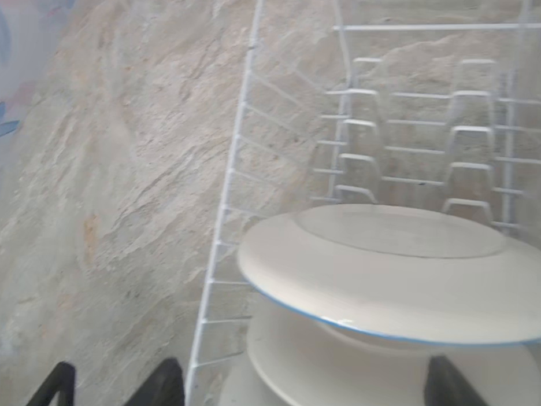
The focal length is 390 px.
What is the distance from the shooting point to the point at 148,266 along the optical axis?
1.478 feet

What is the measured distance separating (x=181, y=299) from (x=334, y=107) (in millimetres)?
245

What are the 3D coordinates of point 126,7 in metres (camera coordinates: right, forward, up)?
(-0.199, 0.538, 0.258)

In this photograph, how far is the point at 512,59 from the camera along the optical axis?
336 millimetres

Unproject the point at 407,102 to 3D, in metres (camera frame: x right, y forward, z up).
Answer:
(0.136, 0.368, 0.094)

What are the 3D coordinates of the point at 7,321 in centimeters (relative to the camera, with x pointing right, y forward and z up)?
(-31.2, 51.4, -12.8)

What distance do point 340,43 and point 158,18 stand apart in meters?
0.259

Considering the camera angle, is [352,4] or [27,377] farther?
[27,377]

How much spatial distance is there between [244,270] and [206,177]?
238mm

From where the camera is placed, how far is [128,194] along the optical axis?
478 mm

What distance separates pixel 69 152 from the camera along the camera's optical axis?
1.729 feet

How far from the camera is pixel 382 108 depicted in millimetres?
377

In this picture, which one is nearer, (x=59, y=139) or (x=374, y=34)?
(x=374, y=34)

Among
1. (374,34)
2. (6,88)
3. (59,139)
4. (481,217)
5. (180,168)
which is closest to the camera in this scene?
(481,217)

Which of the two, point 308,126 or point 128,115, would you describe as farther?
point 128,115

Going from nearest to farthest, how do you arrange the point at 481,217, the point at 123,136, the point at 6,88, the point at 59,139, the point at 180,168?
the point at 481,217
the point at 180,168
the point at 123,136
the point at 59,139
the point at 6,88

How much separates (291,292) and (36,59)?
2.049 feet

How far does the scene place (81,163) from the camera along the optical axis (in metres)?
0.516

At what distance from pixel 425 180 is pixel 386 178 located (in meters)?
0.036

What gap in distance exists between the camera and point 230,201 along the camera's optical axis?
1.395 ft

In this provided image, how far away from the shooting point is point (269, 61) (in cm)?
43.6

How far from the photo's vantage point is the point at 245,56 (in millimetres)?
450

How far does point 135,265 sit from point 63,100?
25.6 cm
